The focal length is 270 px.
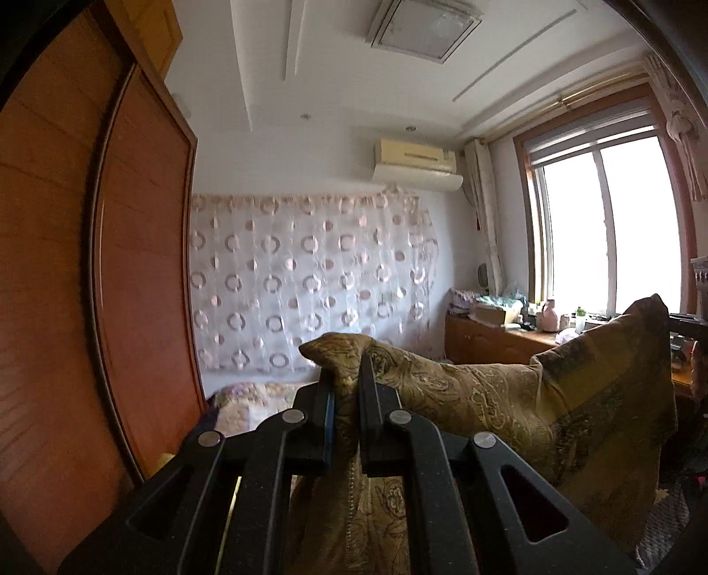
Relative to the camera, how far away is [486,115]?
5.312 ft

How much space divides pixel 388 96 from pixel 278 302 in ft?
5.844

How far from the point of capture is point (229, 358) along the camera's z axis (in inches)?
78.27

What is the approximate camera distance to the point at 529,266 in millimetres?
1829

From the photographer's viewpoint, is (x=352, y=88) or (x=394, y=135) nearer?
(x=352, y=88)

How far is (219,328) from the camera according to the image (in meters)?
1.953

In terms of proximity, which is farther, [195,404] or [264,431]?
[195,404]

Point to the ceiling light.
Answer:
(424, 26)

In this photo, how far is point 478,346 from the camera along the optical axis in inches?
76.82

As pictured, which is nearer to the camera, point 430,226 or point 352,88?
point 352,88

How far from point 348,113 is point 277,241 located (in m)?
1.194

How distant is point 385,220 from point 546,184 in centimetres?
141.8

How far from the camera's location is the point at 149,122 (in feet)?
1.912

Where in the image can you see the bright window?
(606, 220)

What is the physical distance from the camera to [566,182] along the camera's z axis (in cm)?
142.5

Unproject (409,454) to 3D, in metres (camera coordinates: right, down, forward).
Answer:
(0.017, 0.042, 0.063)

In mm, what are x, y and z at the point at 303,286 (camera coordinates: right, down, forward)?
(-332, -89, 2084)

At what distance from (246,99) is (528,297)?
2632mm

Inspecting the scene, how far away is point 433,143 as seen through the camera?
222.0 cm

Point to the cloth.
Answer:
[486, 398]
